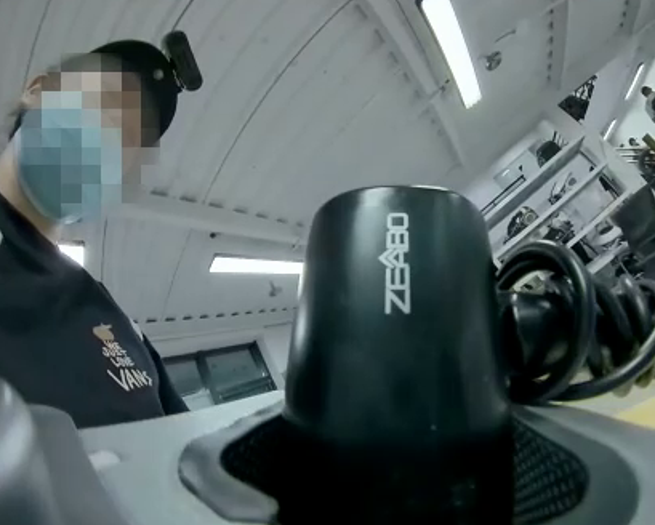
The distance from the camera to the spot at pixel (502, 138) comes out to 275 centimeters.
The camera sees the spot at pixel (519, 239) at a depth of 210 centimeters.
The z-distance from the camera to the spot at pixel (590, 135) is 174 centimeters.
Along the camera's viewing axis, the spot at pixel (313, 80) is 167 centimeters out.
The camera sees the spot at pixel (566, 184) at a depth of 187 centimeters.
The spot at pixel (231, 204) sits 231 centimeters from the camera.
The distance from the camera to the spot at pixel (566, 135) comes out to 207 centimeters.
